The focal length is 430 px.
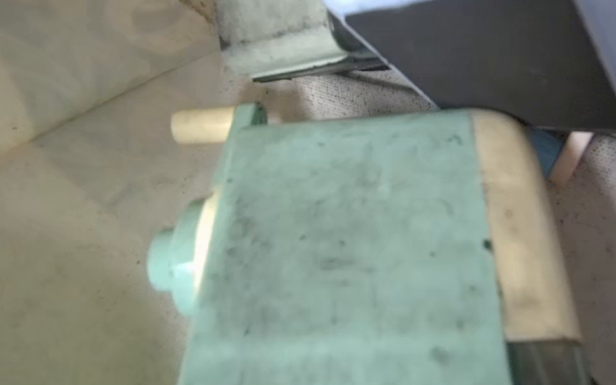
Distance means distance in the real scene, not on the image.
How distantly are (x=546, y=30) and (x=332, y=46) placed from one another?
5.7cm

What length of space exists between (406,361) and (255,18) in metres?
0.089

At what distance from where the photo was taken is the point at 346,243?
7.6 cm

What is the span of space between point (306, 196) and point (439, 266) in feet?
0.090

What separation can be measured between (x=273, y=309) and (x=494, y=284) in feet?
0.118

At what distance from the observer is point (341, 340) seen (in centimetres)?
6.9

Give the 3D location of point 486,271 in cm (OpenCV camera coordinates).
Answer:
(2.9, 1.2, 6.7)

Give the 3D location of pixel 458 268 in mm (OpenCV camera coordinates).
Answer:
(25, 12, 68)

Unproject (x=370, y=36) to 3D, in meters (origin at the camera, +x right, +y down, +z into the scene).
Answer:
(0.012, -0.027, 0.077)

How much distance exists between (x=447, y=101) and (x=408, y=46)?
1.7cm

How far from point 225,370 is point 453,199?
0.146 feet

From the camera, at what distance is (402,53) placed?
3.05 inches

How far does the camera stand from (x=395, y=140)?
0.270 ft

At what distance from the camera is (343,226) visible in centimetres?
7.8

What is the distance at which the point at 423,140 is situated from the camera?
81 mm

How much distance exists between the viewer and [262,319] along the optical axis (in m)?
0.074

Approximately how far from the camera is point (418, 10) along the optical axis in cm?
6.5

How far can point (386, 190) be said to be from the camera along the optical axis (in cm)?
7.8
